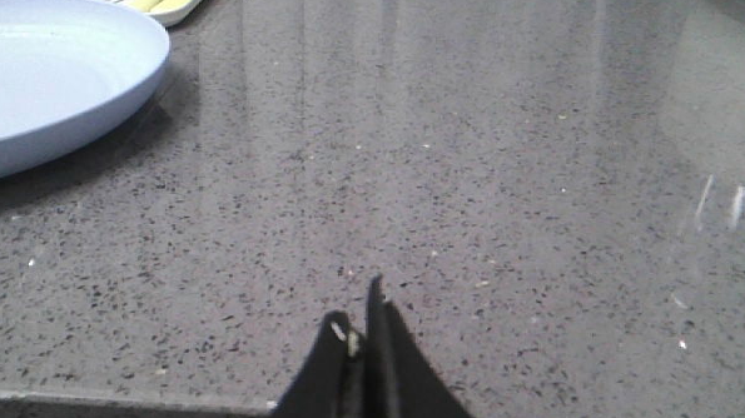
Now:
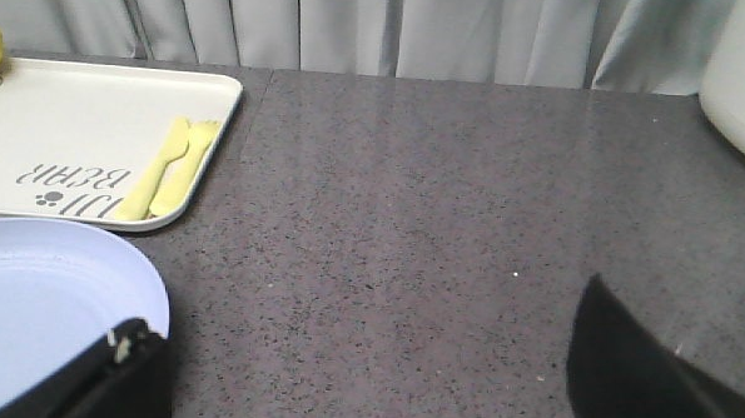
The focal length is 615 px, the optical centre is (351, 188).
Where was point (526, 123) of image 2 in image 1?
out of view
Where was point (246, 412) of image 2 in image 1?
[252, 133]
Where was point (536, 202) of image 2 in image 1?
[550, 22]
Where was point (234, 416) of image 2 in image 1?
[241, 134]
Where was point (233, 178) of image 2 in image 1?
[236, 5]
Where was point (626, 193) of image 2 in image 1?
[642, 18]
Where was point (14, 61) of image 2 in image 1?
out of view
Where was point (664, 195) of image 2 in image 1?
[681, 19]
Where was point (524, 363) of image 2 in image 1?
[544, 109]
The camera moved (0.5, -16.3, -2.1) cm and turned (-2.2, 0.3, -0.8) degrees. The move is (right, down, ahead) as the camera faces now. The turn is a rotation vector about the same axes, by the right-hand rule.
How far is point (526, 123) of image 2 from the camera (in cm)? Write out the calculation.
Match in image 1: out of view, so can't triangulate
Depth ≈ 63.9 cm
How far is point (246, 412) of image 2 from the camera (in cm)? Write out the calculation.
Match in image 1: (252, 133)
Lens distortion: small
Without the rotation = (252, 133) rotated by (2.2, -0.3, 0.8) degrees = (249, 108)
Parallax in y = 108 - 412 = -304 px
Pixels from centre = 108 - 188 = -80 px
Depth = (focal length * move down - pixels from centre * move ahead) / parallax = (615 * (-16.3) - (-80) * (-2.1)) / (-304) = (-10024.5 - 168) / (-304) = -10192.5 / (-304) = 33.5 cm
